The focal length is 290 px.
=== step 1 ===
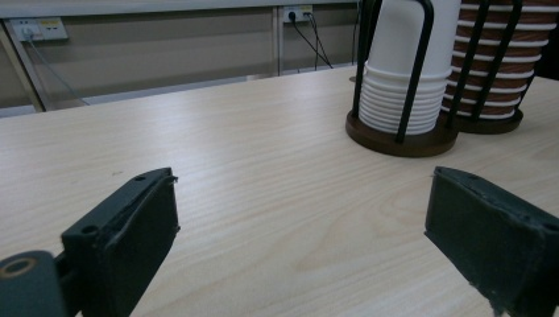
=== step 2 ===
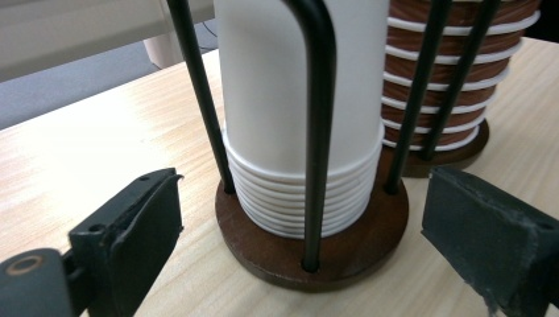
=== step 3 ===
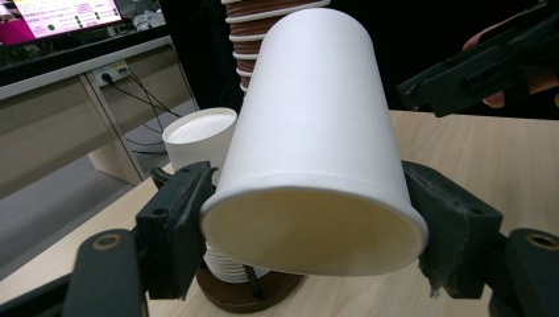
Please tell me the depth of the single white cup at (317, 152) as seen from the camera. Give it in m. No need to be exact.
0.06 m.
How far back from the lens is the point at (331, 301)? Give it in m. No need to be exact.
0.23 m.
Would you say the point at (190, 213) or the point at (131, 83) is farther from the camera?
The point at (131, 83).
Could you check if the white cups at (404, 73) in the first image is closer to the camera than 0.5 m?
Yes.
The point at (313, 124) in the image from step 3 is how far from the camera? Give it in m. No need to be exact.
0.07 m.
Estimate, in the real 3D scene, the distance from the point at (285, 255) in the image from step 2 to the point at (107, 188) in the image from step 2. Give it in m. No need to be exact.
0.13 m.
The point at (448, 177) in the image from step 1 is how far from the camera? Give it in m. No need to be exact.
0.08 m.
